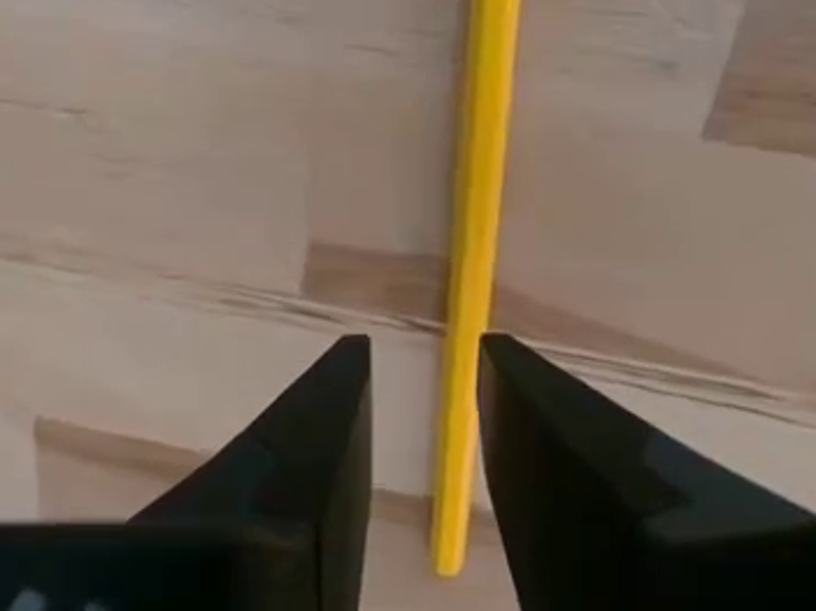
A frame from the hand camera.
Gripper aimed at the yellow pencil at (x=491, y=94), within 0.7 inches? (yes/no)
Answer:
No
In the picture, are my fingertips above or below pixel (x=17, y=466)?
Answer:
Above
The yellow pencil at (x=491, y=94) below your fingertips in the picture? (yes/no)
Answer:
No
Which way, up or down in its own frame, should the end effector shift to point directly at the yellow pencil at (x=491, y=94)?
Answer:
Up
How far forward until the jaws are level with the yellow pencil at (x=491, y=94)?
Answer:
1.1 inches
